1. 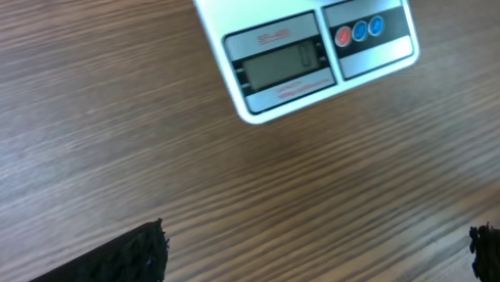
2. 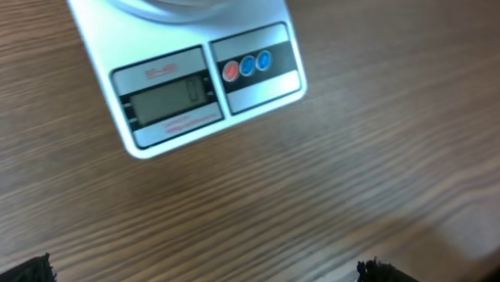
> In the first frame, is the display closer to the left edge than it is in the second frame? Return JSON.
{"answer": "no"}
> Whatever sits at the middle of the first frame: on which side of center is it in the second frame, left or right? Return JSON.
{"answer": "left"}
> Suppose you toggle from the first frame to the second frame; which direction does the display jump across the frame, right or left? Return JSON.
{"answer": "left"}
